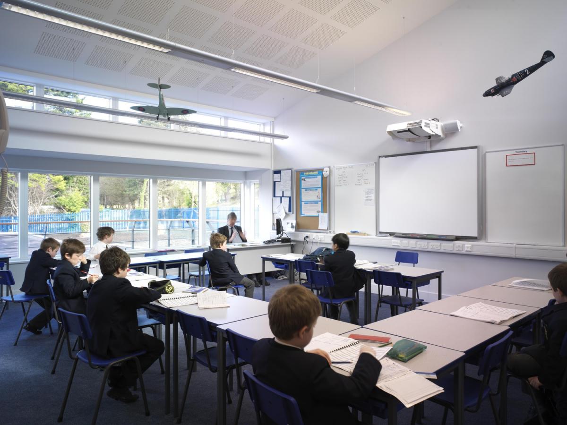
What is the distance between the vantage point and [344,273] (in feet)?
14.6

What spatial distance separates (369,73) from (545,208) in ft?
11.7

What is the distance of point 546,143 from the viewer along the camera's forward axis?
4.88 m

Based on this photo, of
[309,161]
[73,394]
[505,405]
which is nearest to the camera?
[505,405]

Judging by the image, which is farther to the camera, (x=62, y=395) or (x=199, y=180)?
(x=199, y=180)

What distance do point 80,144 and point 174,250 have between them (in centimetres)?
245

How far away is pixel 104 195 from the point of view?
7.20 m

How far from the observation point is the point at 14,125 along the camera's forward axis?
5.44 meters

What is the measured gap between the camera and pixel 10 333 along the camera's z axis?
4383 millimetres

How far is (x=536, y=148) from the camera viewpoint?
493 cm

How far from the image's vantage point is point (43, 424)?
2.53 metres

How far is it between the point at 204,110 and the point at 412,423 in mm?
6983

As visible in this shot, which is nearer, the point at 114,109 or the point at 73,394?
the point at 73,394

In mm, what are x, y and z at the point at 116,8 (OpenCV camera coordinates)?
(-2087, -2554, 4828)

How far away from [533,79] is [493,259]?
2402mm

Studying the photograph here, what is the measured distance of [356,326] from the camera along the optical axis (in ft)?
7.59

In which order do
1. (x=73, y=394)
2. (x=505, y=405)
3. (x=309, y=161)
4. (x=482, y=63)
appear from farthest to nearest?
1. (x=309, y=161)
2. (x=482, y=63)
3. (x=73, y=394)
4. (x=505, y=405)

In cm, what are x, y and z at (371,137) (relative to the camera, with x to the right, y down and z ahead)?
(154, -132, 674)

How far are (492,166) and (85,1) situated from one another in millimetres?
5630

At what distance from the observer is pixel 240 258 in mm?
7250

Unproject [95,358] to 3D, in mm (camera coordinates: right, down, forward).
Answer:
(-1240, 963, 2545)

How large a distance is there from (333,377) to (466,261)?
486cm

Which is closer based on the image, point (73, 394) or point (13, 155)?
point (73, 394)
